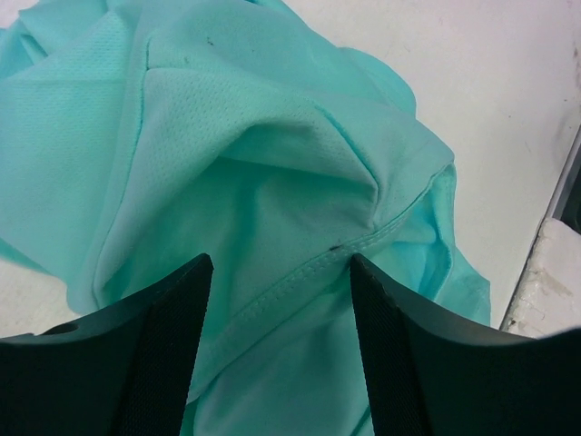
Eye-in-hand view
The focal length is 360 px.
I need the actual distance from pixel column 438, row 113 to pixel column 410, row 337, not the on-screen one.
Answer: around 22.4 centimetres
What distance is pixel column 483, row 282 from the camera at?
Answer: around 23.9 centimetres
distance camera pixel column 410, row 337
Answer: around 7.3 centimetres
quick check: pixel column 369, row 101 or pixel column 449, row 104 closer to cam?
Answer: pixel column 369, row 101
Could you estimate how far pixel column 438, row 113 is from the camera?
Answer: around 25.5 centimetres
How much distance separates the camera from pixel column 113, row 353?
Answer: around 6.5 centimetres
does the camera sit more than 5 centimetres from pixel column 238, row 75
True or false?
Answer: true
